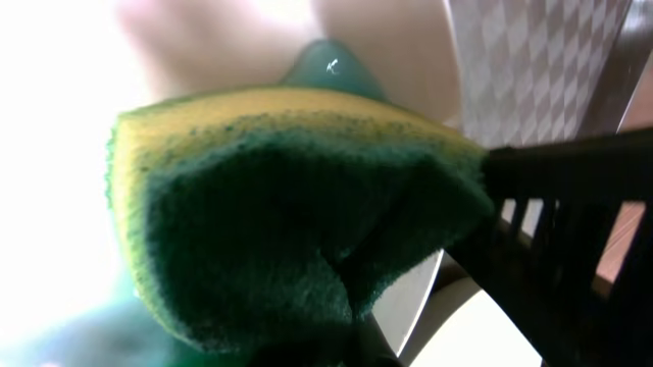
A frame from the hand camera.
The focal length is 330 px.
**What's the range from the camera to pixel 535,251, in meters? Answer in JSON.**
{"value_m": 0.077}

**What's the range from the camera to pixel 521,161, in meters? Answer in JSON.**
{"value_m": 0.065}

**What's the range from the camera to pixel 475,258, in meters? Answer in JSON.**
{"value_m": 0.078}

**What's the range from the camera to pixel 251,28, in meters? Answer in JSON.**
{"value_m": 0.063}

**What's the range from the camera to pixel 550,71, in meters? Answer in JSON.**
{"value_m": 0.149}

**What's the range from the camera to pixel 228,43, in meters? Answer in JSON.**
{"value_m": 0.061}

